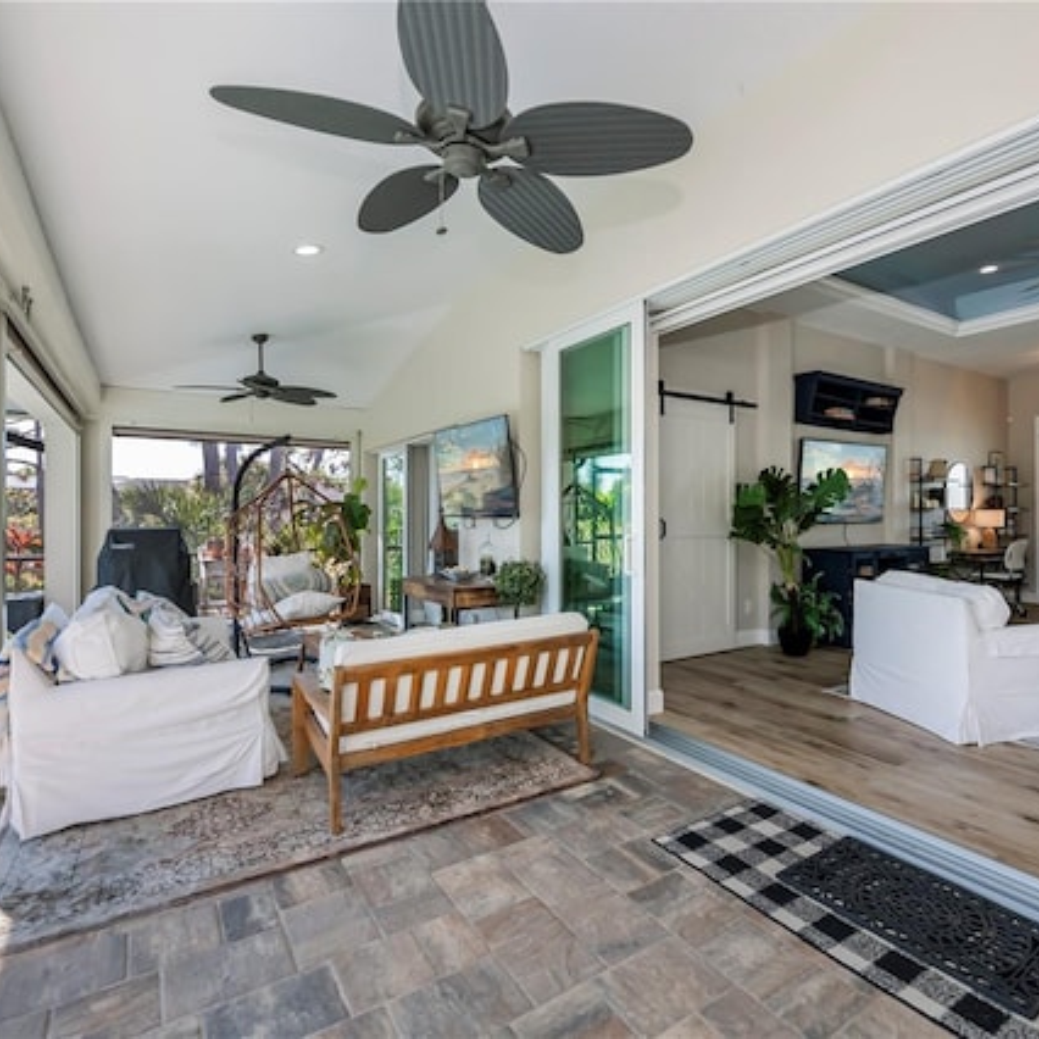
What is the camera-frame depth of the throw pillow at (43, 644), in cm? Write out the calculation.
Edges: (66, 612), (29, 660)
Actual size across the view ~ 26.0 cm
Apparent size = sqrt((66 - 29)**2 + (660 - 612)**2) = 61 px
Focal length ~ 620 px
Distance from the camera = focal length * actual size / apparent size = 620 * 26.0 / 61 = 264.3 cm
